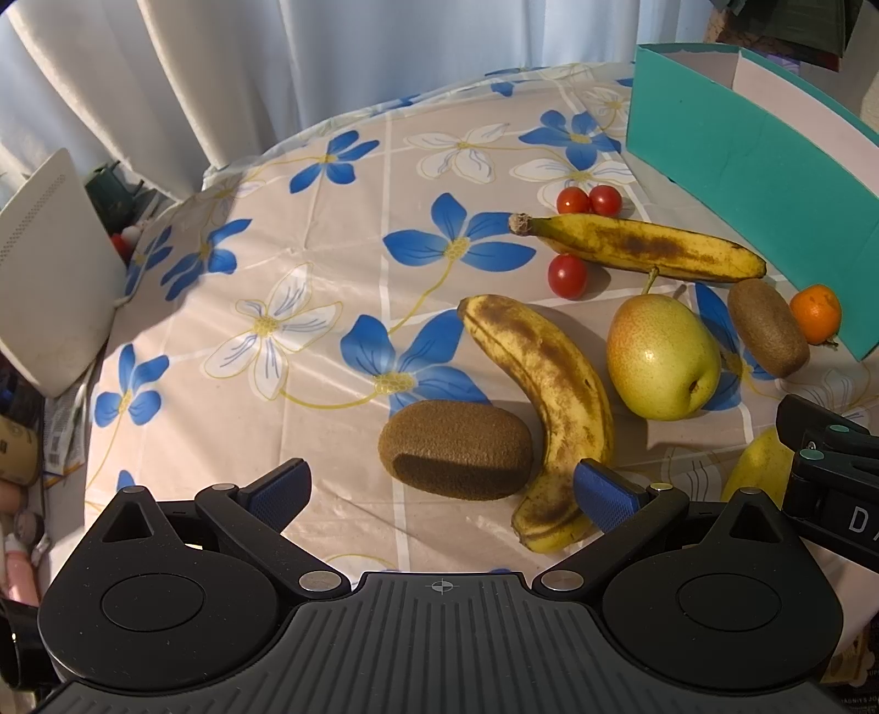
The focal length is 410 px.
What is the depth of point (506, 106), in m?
0.382
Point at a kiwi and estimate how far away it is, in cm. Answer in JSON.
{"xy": [456, 450], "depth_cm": 17.4}
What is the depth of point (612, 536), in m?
0.074
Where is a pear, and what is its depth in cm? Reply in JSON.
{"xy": [663, 358], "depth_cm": 16.2}
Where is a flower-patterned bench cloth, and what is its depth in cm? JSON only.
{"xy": [288, 313], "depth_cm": 27.8}
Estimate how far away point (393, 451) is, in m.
0.184
